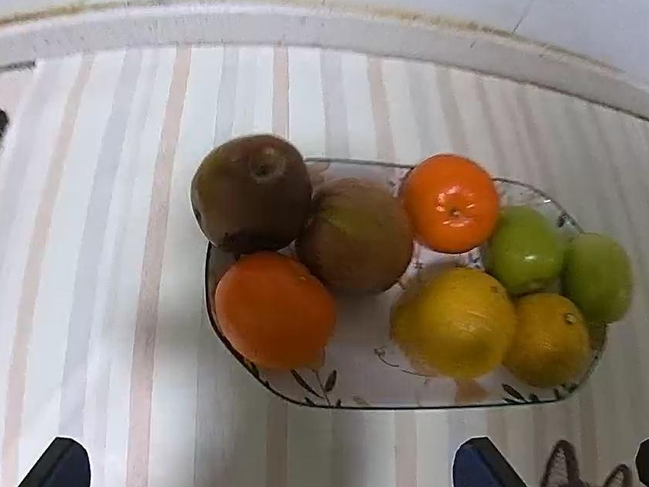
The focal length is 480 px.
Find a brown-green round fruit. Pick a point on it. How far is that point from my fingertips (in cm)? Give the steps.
Where the fingertips would meet: pixel (268, 430), depth ≈ 13.1 cm
Brown-green round fruit: pixel (250, 186), depth ≈ 23.0 cm
Forward = object depth − fingertip depth = 23.0 − 13.1 = 9.9 cm
Right of the fingertips ≈ -0.9 cm
Down from the fingertips ≈ -9.4 cm
Distance = √(forward² + right² + down²) = √(9.9² + (-0.9)² + (-9.4)²) = 13.7 cm
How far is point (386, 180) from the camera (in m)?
0.306
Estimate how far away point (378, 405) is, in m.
0.257
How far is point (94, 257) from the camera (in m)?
0.304
